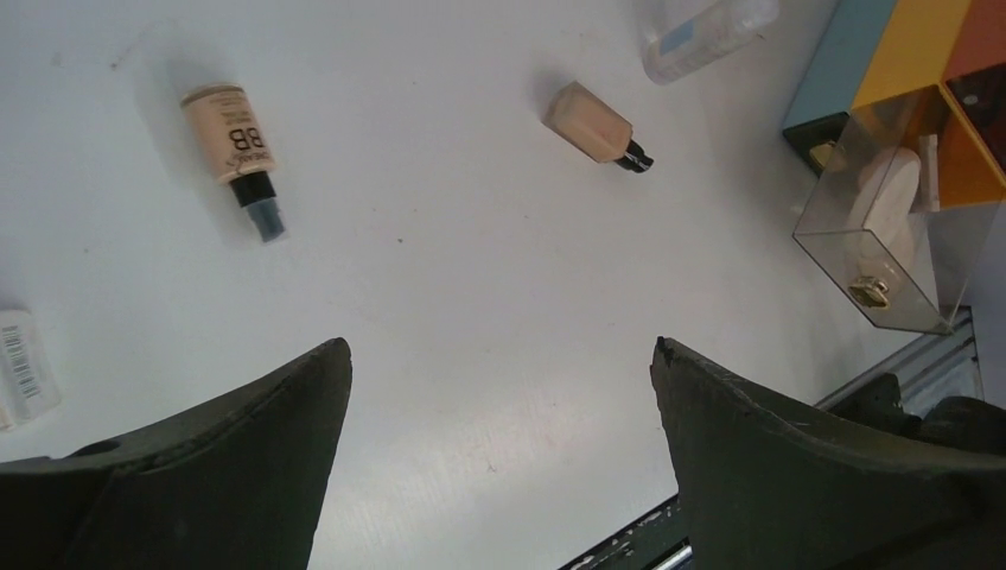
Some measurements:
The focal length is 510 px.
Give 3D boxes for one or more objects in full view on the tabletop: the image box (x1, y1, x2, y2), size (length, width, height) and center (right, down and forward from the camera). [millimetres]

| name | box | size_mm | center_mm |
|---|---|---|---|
| BB cream bottle | [180, 83, 285, 242] | [93, 34, 35] | [-161, -72, 314] |
| beige foundation bottle | [543, 82, 654, 172] | [100, 38, 32] | [78, -123, 429] |

